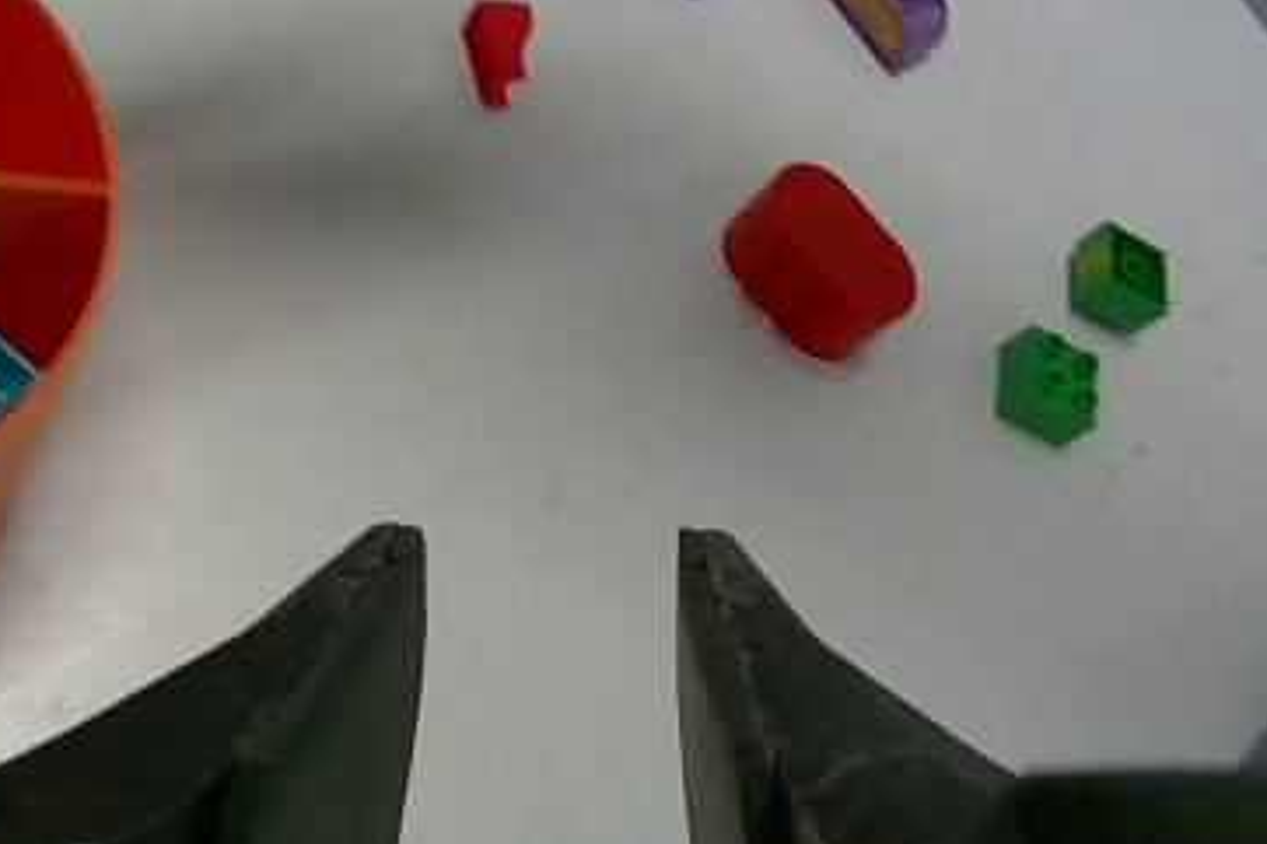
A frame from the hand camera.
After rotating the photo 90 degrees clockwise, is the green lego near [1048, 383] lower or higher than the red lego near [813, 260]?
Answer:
Lower
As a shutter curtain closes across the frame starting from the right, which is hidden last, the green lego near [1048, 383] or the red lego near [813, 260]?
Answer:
The red lego
